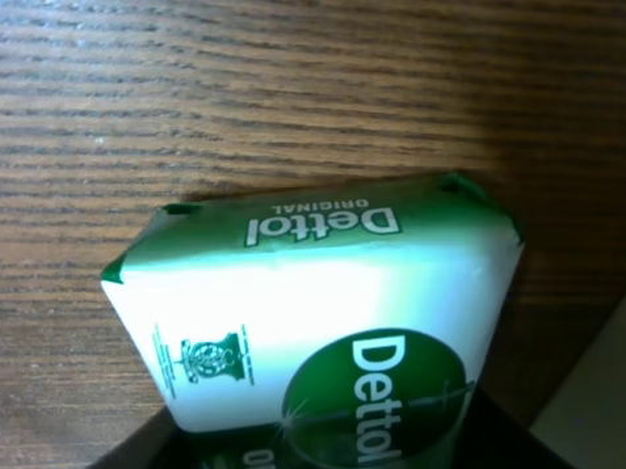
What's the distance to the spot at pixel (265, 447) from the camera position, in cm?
6.8 cm
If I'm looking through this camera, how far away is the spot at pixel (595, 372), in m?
0.098 m
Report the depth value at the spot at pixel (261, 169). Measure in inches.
3.0 in
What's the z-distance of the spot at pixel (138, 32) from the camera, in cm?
6.4 cm
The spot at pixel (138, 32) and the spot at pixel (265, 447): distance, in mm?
67 mm
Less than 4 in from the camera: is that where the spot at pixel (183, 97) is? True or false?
True
